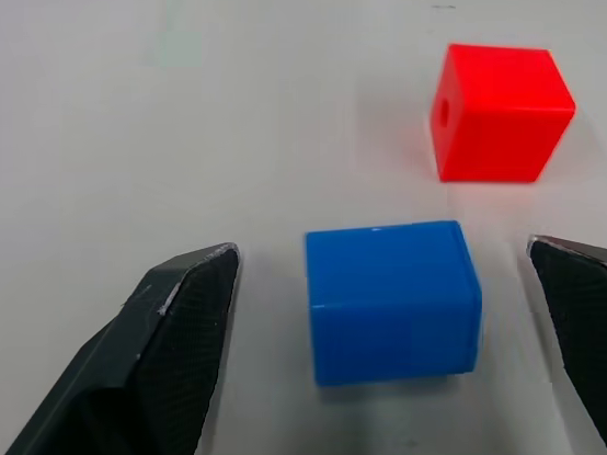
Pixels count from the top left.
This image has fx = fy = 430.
- Find the true width of the small blue plastic cube at (391, 298). Tell me briefly.
- I'd put it at 3.2 cm.
- The small blue plastic cube at (391, 298) — depth? Tell me briefly.
- Somewhere near 7.7 cm.
- I need the actual distance from the small red plastic cube at (499, 111) to the small blue plastic cube at (391, 298), not the on-screen one. Tell me briefly.
- Around 6.1 cm, point to point.
- Checking: how far is the small red plastic cube at (499, 111) from my camera right now? Tell me briefly.
- Its depth is about 10.9 cm.
